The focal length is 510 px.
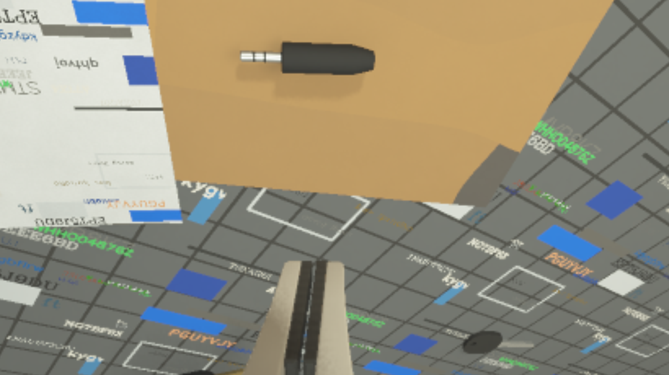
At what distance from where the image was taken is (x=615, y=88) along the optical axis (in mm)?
206

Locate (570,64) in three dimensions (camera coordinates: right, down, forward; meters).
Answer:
(0.090, -0.047, 0.195)

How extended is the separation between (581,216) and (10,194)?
262mm

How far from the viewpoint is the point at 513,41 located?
7.28 inches

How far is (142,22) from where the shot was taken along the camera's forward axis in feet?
0.540

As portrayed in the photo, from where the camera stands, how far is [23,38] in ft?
0.538

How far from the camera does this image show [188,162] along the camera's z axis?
206 millimetres

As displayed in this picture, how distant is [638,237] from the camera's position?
0.919ft

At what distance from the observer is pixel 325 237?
0.248 metres

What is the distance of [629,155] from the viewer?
9.21 inches

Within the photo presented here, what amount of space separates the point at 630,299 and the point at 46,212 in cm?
33.8

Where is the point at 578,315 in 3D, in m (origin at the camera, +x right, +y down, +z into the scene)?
(0.162, 0.085, 0.334)

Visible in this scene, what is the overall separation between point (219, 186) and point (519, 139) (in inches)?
5.11
